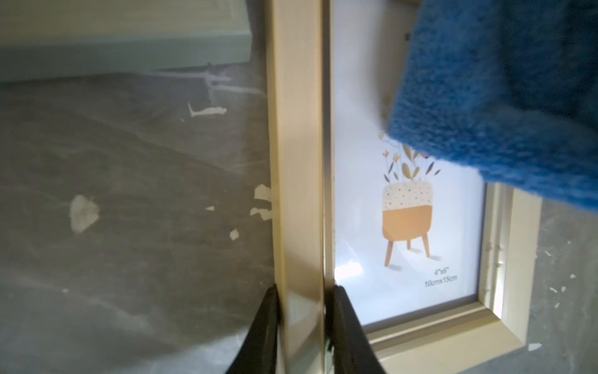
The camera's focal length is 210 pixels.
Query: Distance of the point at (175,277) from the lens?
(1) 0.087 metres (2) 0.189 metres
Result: 1
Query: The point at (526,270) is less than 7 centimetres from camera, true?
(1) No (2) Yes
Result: 1
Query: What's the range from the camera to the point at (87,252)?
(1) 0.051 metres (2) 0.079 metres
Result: 2
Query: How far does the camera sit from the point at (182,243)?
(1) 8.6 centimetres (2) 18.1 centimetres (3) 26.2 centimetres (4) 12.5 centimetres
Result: 1
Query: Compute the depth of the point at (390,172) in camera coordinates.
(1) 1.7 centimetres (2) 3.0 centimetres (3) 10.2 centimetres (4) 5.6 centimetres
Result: 3
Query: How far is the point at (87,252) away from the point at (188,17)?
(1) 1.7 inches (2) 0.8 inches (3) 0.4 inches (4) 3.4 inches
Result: 4
